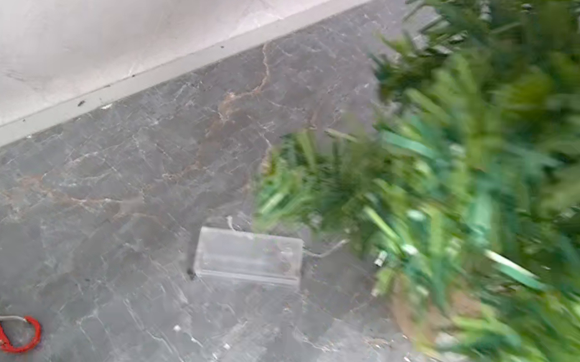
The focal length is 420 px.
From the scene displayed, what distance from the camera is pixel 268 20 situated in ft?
1.547

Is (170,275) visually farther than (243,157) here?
No

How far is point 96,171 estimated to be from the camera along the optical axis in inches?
14.11

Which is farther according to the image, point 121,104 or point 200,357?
point 121,104

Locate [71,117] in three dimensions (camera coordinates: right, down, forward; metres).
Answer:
(-0.187, -0.049, 0.385)

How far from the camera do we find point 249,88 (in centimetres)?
42.2

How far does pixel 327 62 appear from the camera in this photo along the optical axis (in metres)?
0.449

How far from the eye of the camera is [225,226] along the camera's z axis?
339mm

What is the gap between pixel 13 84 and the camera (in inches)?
15.02

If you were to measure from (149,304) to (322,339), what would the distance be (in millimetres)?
127

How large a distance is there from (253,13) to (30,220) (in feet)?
0.940

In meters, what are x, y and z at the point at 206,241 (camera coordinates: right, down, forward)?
(-0.064, 0.046, 0.330)

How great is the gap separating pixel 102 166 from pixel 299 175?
0.786ft

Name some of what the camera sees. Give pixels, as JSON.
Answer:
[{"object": "clear plastic box", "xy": [248, 255]}]

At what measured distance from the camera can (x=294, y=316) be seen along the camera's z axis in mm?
302

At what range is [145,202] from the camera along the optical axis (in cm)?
34.6

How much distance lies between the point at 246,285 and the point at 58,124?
0.695 feet

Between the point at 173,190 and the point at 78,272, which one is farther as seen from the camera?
the point at 173,190
